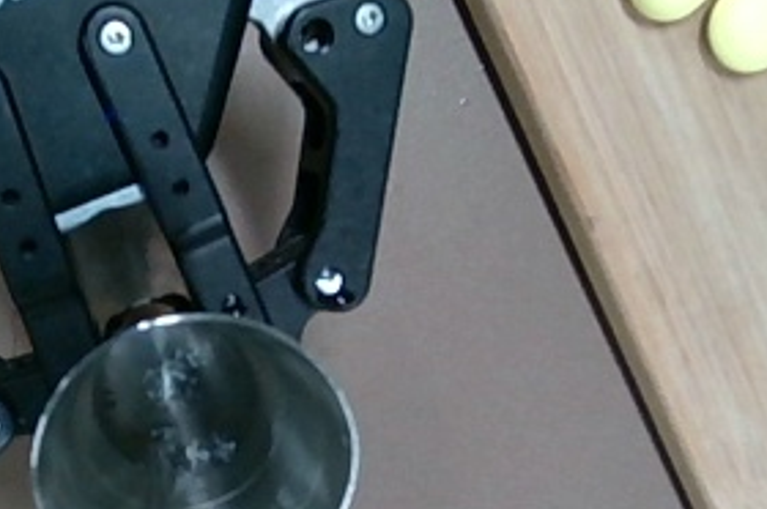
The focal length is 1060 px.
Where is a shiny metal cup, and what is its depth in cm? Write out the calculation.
Location: (201, 428)
Opposite edges: (40, 428), (357, 447)
Span in the image = √((357 − 40)² + (447 − 428)²) = 318 px
Actual span ≈ 4.6 cm
Distance from the camera = focal length × actual span / span in the image = 1060 × 4.6 / 318 = 15.3 cm
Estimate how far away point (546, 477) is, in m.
0.30
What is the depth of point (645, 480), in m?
0.31
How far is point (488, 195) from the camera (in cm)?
28.2
